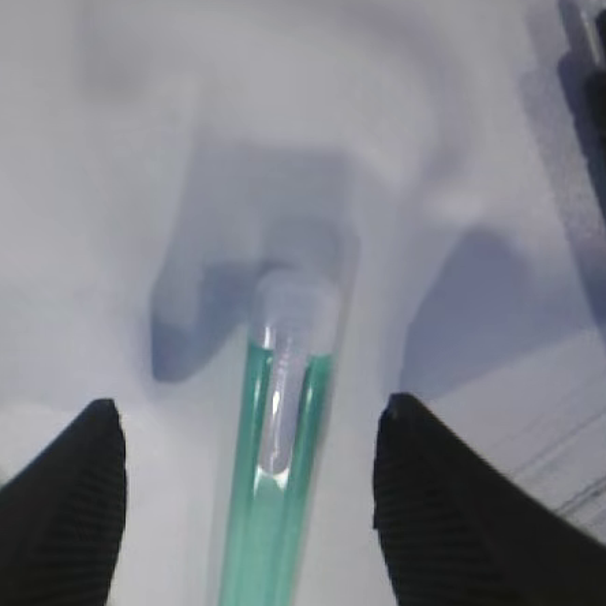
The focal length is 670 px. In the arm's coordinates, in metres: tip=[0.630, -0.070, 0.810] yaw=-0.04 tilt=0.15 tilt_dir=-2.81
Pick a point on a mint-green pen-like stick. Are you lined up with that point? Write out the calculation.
Mint-green pen-like stick: at (270, 546)
Spot straight below the gripper: (247, 405)
Gap right in the image ≈ 0.005 m
Gap up in the image ≈ -0.036 m
Image right, in the arm's axes = (cos(yaw), sin(yaw)) = (cos(-0.04), sin(-0.04)) = (0.999, -0.040)
Image up, in the arm's axes = (-sin(yaw), cos(yaw)) = (0.040, 0.999)
Move = gap right × image right + gap up × image up = 0.005 × (0.999, -0.040) + (-0.036) × (0.040, 0.999) = (0.004, -0.036) m
Target = tip + move = (0.630, -0.070) + (0.004, -0.036) = (0.634, -0.106) m
Length of the move = √(0.004² + (-0.036)²) = 0.036 m
Lined up (within 0.02 m)? 0.036 ≥ 0.02, so no
